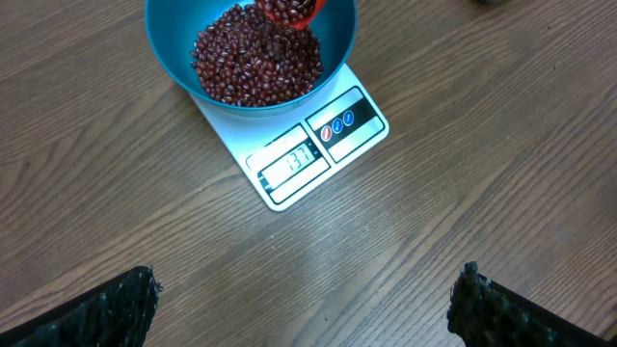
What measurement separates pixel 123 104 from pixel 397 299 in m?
0.350

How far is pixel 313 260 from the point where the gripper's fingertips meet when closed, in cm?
22.8

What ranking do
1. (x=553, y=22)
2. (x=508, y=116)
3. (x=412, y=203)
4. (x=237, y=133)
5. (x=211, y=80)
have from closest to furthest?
(x=211, y=80) < (x=237, y=133) < (x=412, y=203) < (x=508, y=116) < (x=553, y=22)

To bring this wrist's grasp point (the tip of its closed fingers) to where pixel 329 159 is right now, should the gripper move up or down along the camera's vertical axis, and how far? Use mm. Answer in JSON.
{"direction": "up", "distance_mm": 49}

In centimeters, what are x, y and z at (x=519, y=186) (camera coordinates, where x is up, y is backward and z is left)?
(-1.3, -34.6, -23.4)

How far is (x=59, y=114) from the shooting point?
0.324m

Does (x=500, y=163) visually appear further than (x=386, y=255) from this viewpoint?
Yes

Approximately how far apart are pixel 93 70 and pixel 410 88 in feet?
1.146

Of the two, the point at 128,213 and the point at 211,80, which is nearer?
the point at 211,80

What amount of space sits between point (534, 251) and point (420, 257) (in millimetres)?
128

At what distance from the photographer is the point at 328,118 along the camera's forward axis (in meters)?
0.322

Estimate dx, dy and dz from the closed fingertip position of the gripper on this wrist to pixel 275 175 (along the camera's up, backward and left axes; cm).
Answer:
(3.3, -21.5, 3.3)

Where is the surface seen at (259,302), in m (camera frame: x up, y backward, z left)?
(-0.125, -0.306, 0.049)

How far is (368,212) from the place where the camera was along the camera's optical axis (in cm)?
32.9

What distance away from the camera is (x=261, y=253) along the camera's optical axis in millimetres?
314

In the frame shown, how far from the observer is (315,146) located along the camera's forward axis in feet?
1.044

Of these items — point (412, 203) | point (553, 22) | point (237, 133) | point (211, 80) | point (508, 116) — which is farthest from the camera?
point (553, 22)

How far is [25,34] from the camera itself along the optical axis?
33.6cm

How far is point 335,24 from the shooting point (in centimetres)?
29.1

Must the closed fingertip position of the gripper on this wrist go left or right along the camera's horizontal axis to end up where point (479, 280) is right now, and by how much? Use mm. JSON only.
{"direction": "right", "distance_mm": 47}

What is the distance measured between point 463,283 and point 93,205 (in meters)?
0.339

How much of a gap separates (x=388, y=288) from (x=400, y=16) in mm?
311

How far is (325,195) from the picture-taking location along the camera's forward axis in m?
0.329

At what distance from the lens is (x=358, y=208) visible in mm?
329

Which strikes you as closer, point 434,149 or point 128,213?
point 128,213

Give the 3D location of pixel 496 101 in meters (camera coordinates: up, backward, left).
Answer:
(0.085, -0.362, -0.217)

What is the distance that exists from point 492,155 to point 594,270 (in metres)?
0.163
